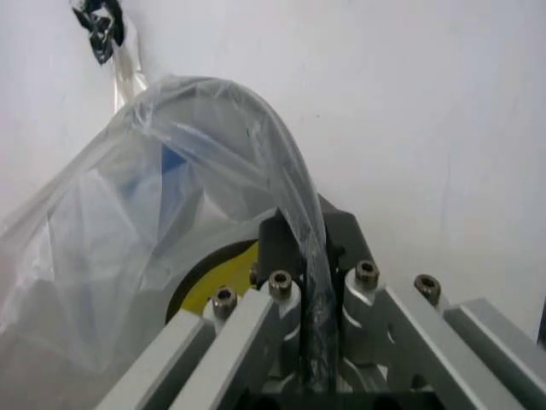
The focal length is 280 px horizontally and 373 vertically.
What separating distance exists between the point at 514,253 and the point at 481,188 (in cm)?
8.0

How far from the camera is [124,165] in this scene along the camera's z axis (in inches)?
6.66

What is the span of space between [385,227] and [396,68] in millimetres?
146

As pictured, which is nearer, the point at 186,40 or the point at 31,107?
the point at 186,40

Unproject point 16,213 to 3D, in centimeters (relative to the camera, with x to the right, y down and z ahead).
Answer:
(-44.5, 0.8, 47.8)

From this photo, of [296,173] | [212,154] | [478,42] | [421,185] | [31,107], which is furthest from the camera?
[31,107]

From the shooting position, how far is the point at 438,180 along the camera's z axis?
1.071 ft

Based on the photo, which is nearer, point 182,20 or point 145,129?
point 145,129

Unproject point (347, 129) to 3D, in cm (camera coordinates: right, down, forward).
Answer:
(9.4, -7.0, 33.1)

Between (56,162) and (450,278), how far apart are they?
1.981 feet

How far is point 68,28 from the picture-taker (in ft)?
1.212

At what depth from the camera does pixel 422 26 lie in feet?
0.931

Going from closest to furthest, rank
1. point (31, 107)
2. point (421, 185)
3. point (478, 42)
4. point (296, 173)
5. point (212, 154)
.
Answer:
point (296, 173)
point (212, 154)
point (478, 42)
point (421, 185)
point (31, 107)

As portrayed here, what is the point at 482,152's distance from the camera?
307mm

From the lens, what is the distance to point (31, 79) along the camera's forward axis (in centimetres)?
40.5

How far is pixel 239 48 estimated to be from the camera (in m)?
0.330

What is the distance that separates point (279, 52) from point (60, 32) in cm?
30.5

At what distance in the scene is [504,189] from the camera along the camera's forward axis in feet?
1.029

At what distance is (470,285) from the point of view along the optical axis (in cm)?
35.6

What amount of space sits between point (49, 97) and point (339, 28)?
421 mm

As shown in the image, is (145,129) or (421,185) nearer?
(145,129)

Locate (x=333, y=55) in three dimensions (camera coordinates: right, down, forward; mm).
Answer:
(72, -129, 310)

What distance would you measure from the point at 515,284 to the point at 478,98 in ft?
0.627
